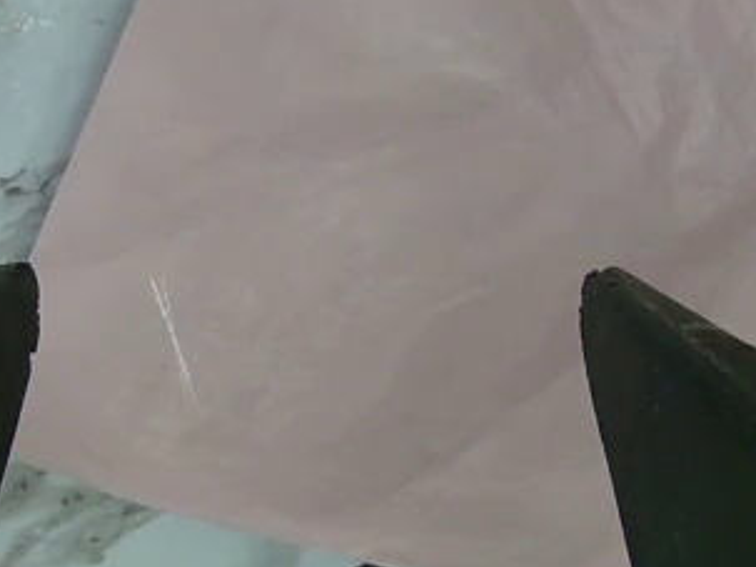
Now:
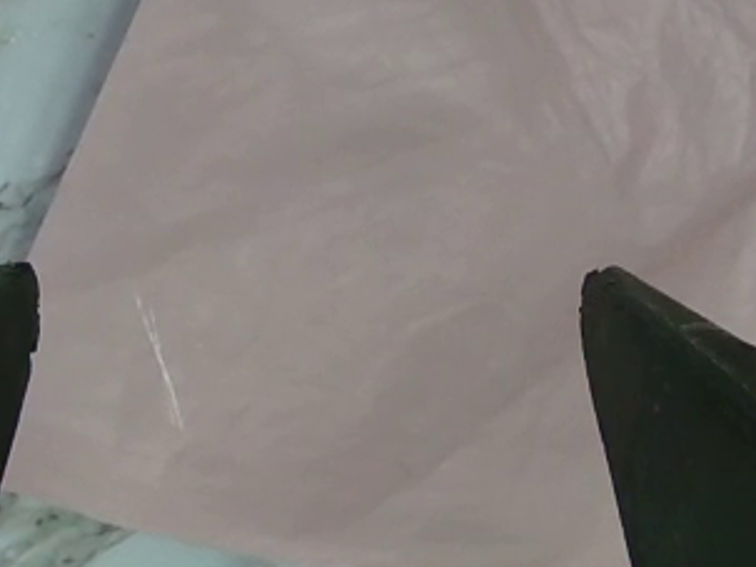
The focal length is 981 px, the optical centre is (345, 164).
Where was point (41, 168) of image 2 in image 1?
[55, 153]
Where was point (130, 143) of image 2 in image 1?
[144, 129]
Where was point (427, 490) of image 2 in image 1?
[454, 482]
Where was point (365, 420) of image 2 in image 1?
[388, 409]
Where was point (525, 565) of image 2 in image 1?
[557, 561]
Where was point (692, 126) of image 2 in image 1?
[730, 109]
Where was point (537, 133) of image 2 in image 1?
[562, 118]
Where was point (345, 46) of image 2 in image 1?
[358, 29]
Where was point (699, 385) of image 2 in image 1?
on the gripper
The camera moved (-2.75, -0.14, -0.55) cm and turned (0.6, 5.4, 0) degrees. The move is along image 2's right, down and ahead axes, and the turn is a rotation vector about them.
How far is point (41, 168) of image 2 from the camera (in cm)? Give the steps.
In image 1: (55, 153)
Lens distortion: small
Corrected for the turn = (55, 153) rotated by (-0.6, -5.4, 0) degrees = (-49, 163)
Shift in x = -49 − 41 = -90 px
Pixels from centre = -49 − 345 = -394 px
Depth = (focal length × move right − pixels from centre × move ahead) / shift = (981 × (-2.75) − (-394) × (-0.55)) / (-90) = (-2697.75 − 216.7) / (-90) = -2914.45 / (-90) = 32.4 cm
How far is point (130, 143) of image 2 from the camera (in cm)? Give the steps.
In image 1: (144, 129)
Lens distortion: small
Corrected for the turn = (144, 129) rotated by (-0.6, -5.4, 0) degrees = (46, 139)
Shift in x = 46 − 130 = -84 px
Pixels from centre = 46 − 345 = -299 px
Depth = (focal length × move right − pixels from centre × move ahead) / shift = (981 × (-2.75) − (-299) × (-0.55)) / (-84) = (-2697.75 − 164.45) / (-84) = -2862.2 / (-84) = 34.1 cm
